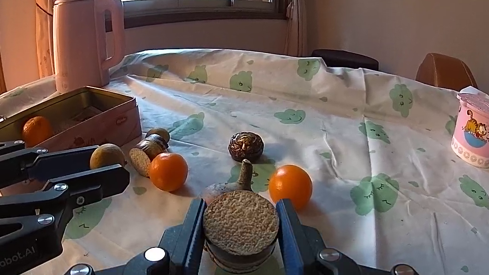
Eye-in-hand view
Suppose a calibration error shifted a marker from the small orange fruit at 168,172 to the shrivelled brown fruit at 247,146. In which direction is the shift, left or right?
Right
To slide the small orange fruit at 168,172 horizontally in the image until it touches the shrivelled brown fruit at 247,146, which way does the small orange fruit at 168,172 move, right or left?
Right
